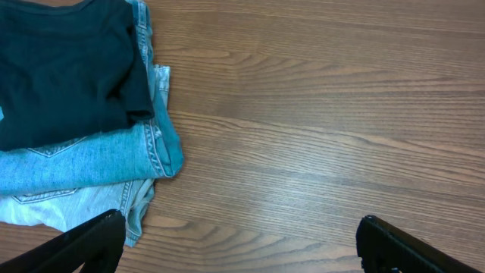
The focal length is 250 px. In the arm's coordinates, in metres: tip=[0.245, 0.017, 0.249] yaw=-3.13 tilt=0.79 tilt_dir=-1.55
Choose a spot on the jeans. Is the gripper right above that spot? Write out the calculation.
Jeans: pixel (135, 154)
Going straight down, the gripper lands at: (244, 223)
Gap right in the image ≈ -0.135 m
Gap up in the image ≈ 0.080 m
Image right, in the arm's axes = (cos(yaw), sin(yaw)) = (cos(-3.13), sin(-3.13)) = (-1.000, -0.012)
Image up, in the arm's axes = (-sin(yaw), cos(yaw)) = (0.012, -1.000)
Move = gap right × image right + gap up × image up = -0.135 × (-1.000, -0.012) + 0.080 × (0.012, -1.000) = (0.136, -0.078) m
Target = tip + move = (0.245, 0.017) + (0.136, -0.078) = (0.381, -0.061) m
Distance to move = √(0.136² + (-0.078)²) = 0.157 m
Lined up (within 0.02 m)? 0.157 ≥ 0.02, so no
